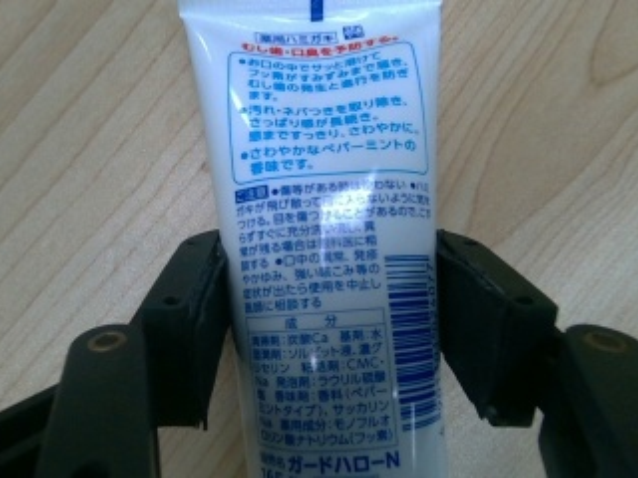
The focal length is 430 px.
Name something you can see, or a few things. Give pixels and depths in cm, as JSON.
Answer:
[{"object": "white toothpaste tube", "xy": [321, 180], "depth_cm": 8.5}]

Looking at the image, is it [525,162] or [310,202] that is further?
[525,162]

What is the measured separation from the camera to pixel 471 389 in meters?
0.079

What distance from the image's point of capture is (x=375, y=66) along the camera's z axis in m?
0.095

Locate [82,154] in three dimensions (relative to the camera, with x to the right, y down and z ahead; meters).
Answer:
(-0.059, -0.021, 0.102)

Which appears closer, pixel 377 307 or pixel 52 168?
pixel 377 307

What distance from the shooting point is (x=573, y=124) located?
0.115m

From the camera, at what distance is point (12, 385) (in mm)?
101

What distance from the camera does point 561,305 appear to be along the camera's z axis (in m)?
0.116

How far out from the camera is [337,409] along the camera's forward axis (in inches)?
3.00

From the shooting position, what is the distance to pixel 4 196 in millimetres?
100

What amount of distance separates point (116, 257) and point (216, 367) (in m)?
0.045

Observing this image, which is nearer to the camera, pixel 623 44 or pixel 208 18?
pixel 208 18

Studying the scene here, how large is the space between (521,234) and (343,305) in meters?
0.059

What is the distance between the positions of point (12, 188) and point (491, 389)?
114mm

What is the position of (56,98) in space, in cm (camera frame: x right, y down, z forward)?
(-6.5, -3.5, 10.1)

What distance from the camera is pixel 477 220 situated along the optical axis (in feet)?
0.370

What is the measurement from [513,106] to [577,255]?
0.041 m
